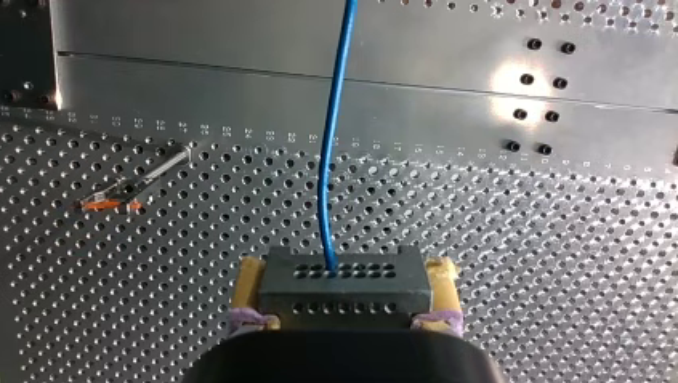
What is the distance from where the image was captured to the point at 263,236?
1.583 feet

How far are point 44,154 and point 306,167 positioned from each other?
24.6 cm

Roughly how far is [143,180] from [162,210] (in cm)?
14.0

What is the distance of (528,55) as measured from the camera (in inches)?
17.09

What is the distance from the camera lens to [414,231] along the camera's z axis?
18.99 inches

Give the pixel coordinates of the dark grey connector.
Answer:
[343, 290]

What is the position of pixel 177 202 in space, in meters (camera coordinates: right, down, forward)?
(-0.158, 0.011, 0.471)

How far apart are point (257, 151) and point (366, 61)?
0.131 m

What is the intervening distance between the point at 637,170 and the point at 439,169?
18.9cm

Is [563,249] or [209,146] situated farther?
[563,249]

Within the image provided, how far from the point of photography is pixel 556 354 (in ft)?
1.720

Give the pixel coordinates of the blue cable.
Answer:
(329, 151)

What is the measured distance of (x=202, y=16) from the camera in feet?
1.389

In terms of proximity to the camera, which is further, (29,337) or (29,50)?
(29,337)

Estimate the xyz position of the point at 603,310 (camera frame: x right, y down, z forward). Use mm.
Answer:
(280, 126, 509)

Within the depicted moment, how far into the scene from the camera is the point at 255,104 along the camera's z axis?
44.6 cm

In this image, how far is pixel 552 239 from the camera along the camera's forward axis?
486mm

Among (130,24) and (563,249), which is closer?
(130,24)

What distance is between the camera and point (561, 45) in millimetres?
432
